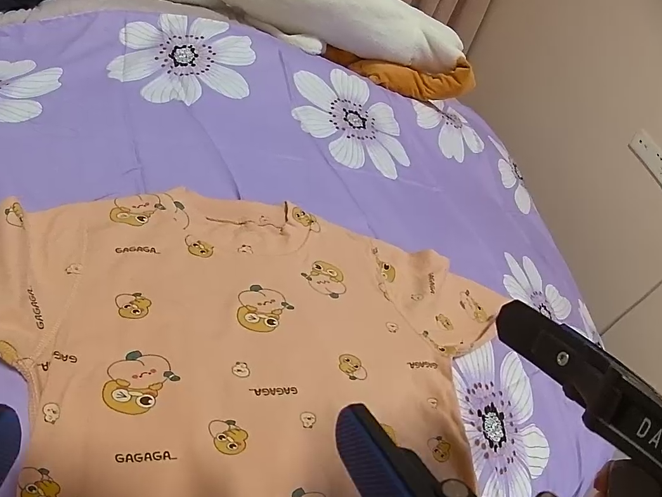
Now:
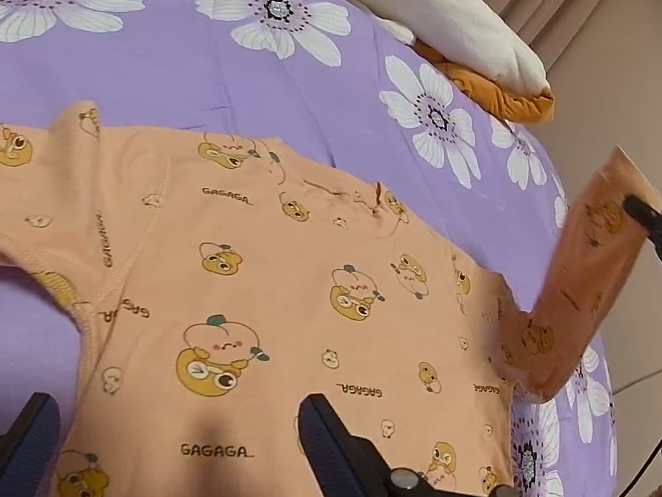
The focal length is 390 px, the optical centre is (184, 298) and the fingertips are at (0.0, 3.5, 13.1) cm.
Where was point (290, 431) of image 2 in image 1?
[206, 434]
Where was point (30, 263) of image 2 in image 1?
out of view
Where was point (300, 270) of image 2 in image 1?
[207, 299]
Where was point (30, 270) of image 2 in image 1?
out of view
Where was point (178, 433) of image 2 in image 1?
[111, 446]
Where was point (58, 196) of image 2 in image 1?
out of view
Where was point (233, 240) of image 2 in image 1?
[143, 287]
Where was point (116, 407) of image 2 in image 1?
[57, 432]
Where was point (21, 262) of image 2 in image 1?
out of view
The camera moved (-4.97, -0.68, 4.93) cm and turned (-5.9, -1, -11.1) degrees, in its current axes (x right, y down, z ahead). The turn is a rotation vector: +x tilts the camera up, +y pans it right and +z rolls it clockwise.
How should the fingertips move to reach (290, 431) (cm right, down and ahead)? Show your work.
Match in image 1: (206, 434)
Lens distortion: too large to triangulate
Estimated depth ≈ 18.4 cm
Right of the camera ≈ 5.4 cm
Down from the camera ≈ 6.7 cm
Offset = (right, down, depth) − fingertips = (5.4, 6.7, 18.4) − (0.0, 3.5, 13.1) = (5.4, 3.2, 5.3) cm
Would closing now pinch that exact spot? no
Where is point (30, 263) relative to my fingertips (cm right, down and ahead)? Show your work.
Match in image 1: out of view, so can't triangulate
Estimated depth ≈ 15.7 cm
Right of the camera ≈ -6.6 cm
Down from the camera ≈ -1.5 cm
Offset = (right, down, depth) − fingertips = (-6.6, -1.5, 15.7) − (0.0, 3.5, 13.1) = (-6.6, -5.0, 2.6) cm
Would closing now pinch that exact spot? no
